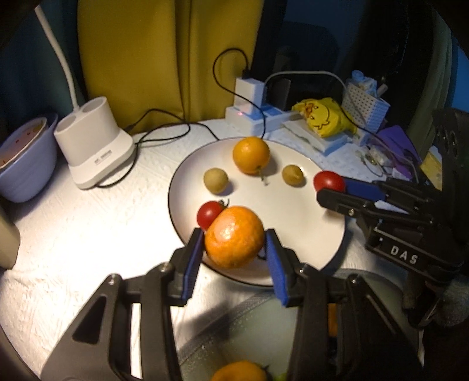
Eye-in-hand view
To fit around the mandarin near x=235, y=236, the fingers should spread 0.041 meters.
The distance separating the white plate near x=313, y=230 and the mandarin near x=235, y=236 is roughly 0.105 meters.
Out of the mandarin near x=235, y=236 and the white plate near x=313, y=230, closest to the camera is the mandarin.
